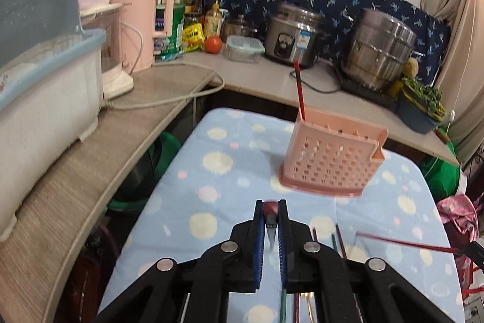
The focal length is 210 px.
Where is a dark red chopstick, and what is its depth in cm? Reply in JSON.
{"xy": [297, 67], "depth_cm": 30.9}
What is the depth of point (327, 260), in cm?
6.5
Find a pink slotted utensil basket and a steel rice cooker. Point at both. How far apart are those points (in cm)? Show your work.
Pink slotted utensil basket: pixel (333, 156), depth ~ 34.7 cm
Steel rice cooker: pixel (293, 33), depth ~ 73.7 cm
Gap in the image plane ~ 47.6 cm
Depth gap = 73.7 - 34.7 = 39.0 cm
Straight-line distance = sqrt(gap in the image plane**2 + depth gap**2) = sqrt(47.6**2 + 39.0**2) = 61.5 cm
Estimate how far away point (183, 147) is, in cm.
42.3
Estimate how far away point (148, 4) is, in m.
0.395
